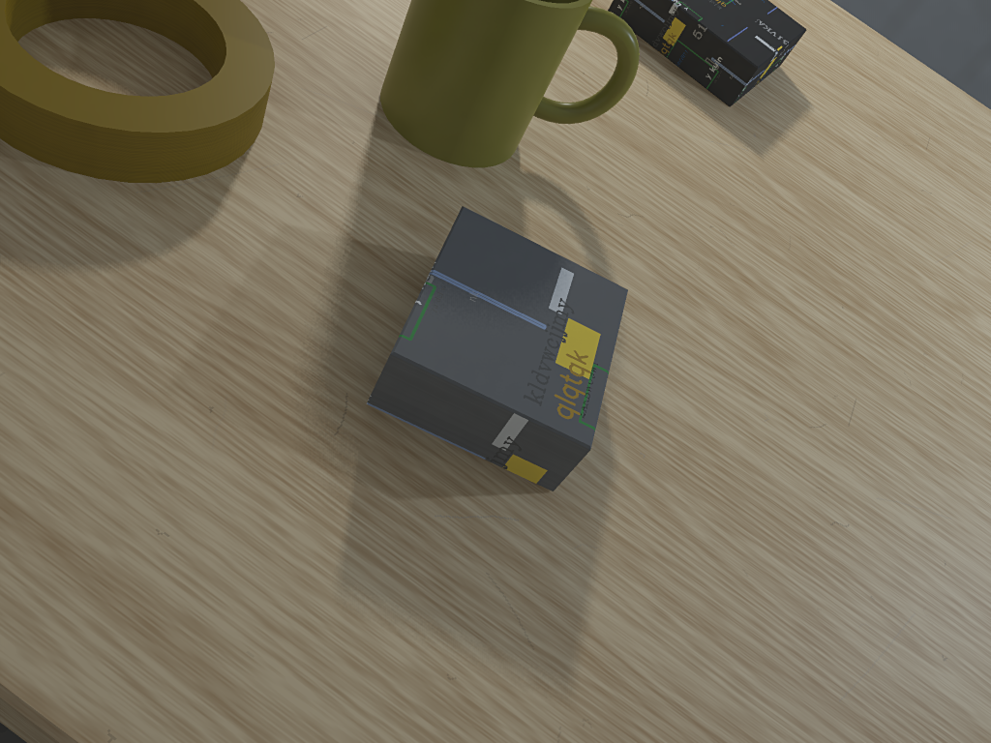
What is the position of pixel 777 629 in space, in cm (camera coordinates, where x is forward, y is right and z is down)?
(30.6, 10.0, 9.2)

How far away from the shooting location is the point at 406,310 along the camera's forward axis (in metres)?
0.33

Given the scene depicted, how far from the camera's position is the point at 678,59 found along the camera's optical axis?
0.52 m

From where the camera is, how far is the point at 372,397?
29.1 cm

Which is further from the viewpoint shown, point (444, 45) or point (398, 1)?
point (398, 1)

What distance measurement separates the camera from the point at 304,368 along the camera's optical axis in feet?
0.97

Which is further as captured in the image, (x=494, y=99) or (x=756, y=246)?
(x=756, y=246)

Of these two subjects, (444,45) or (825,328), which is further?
(825,328)

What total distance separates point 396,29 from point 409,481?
258 mm

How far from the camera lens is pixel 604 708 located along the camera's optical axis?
0.26 metres

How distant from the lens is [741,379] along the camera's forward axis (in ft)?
1.24

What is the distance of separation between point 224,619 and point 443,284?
0.423 ft

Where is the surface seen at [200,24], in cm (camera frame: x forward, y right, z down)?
(35.3, -12.1, -14.2)

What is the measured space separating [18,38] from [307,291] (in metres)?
0.15

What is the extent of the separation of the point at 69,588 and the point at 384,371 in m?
0.11

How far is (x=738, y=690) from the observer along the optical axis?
0.936 feet

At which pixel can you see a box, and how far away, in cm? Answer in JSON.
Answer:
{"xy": [505, 352], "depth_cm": 29.1}

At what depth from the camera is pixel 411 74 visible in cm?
36.7
